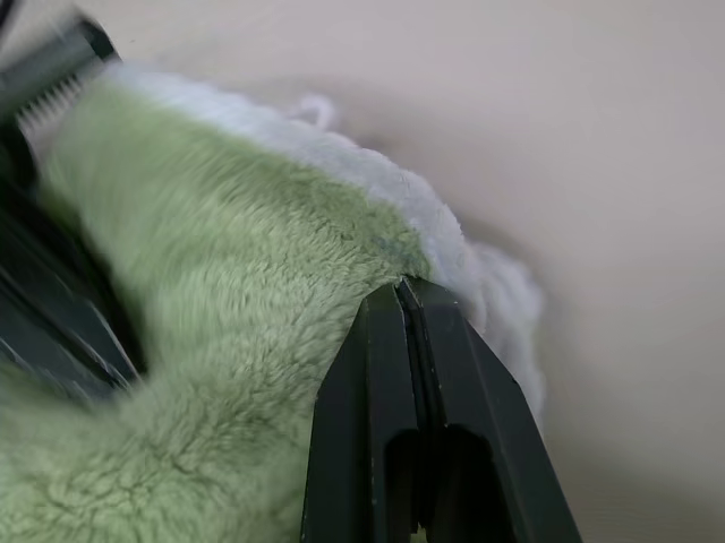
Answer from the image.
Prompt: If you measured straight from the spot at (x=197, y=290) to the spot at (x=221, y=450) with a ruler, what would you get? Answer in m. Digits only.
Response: 0.038

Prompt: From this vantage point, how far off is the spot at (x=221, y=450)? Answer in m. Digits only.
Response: 0.069

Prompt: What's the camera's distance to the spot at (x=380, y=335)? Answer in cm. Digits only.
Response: 7.0

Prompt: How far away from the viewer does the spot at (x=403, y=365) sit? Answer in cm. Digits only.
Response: 6.6

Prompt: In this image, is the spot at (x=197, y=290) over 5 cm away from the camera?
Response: Yes.

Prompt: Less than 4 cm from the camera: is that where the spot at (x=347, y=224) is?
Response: No.

